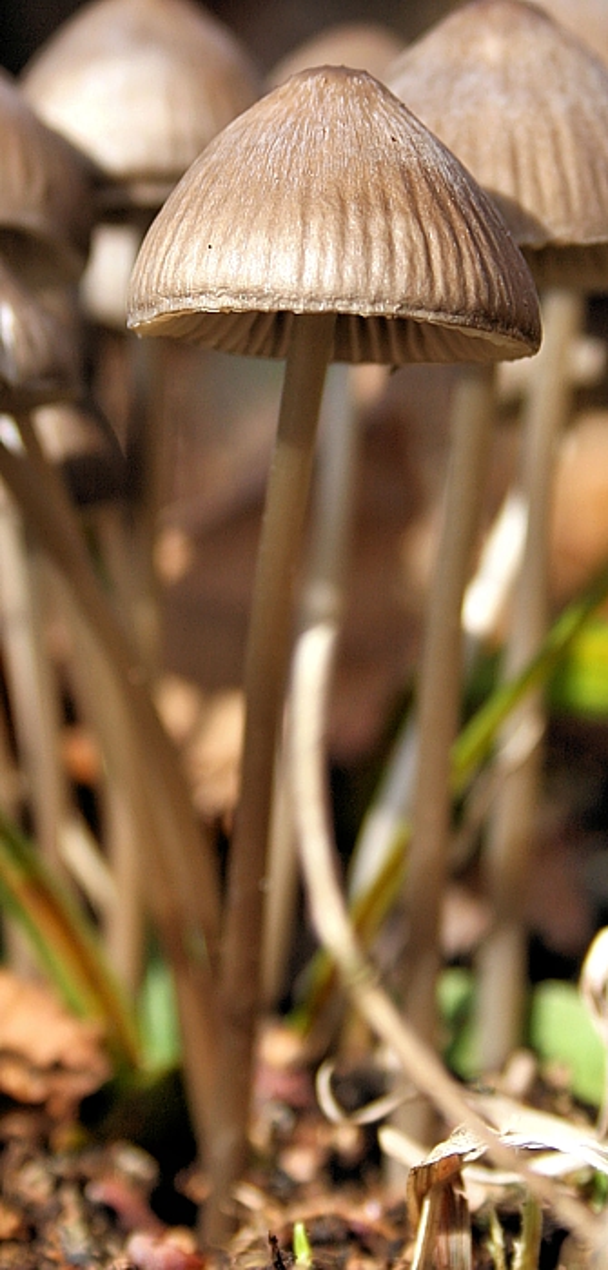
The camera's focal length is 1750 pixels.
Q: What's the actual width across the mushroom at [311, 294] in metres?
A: 0.027 m.
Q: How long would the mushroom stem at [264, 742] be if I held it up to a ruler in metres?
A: 0.073 m.
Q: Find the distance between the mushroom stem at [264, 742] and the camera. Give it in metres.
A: 0.139 m.
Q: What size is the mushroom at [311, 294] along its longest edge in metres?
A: 0.078 m.
